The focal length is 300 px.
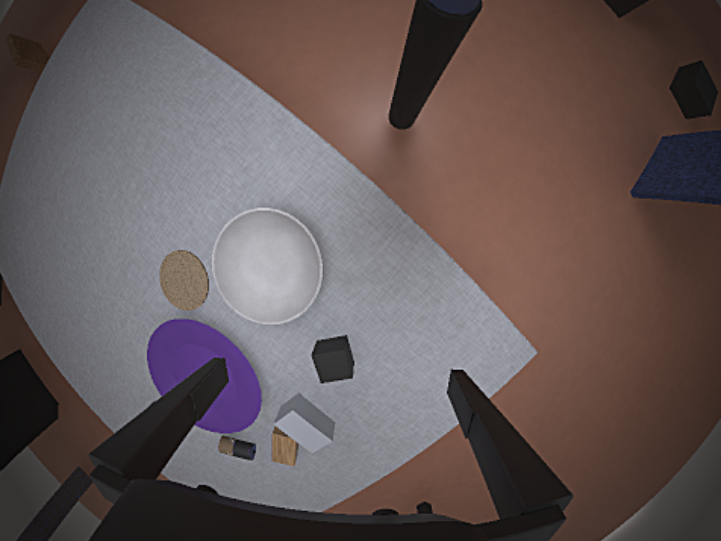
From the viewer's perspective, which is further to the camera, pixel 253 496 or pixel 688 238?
pixel 688 238

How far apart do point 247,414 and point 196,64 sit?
53.7 cm

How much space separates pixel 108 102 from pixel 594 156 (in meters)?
1.499

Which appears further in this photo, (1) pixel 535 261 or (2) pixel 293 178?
(1) pixel 535 261

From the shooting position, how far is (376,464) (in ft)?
1.470

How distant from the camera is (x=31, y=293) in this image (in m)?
0.405

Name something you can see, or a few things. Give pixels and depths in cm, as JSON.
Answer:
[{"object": "plate", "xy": [191, 352], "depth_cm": 40.5}, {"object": "battery", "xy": [237, 447], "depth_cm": 41.8}, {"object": "coaster", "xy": [184, 279], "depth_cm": 38.0}, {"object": "block", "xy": [333, 359], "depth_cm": 35.6}, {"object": "bowl", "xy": [267, 265], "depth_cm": 37.2}]

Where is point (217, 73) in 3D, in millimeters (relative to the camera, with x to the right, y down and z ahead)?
(-199, -273, 321)

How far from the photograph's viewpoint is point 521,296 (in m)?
1.027

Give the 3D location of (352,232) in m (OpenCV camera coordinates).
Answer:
(-0.010, -0.046, 0.365)

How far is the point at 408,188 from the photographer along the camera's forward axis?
958mm

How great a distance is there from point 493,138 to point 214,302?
0.986m

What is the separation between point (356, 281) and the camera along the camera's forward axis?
378 mm

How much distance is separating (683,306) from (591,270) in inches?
38.28

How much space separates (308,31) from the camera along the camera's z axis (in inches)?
32.94

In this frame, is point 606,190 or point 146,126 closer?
point 146,126

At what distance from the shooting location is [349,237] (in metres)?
0.366

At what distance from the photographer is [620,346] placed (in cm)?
107.0
